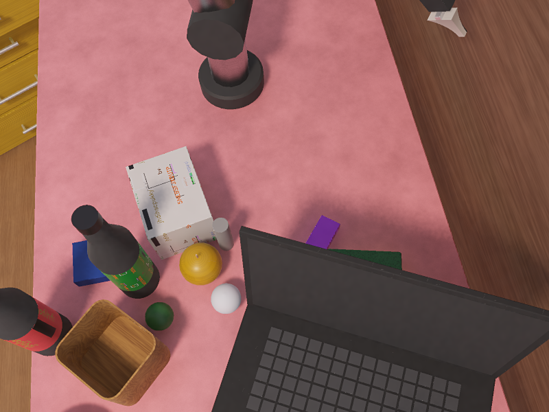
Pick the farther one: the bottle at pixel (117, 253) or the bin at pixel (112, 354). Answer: The bin
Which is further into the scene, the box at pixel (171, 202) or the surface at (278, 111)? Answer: The surface at (278, 111)
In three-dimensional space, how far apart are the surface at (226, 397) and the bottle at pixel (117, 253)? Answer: Around 24.3cm
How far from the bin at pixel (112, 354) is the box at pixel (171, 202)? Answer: Around 22.7cm
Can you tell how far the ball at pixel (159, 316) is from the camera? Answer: Around 74.6cm
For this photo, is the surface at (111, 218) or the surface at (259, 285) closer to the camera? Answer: The surface at (259, 285)
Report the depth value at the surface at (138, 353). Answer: Around 76.2cm
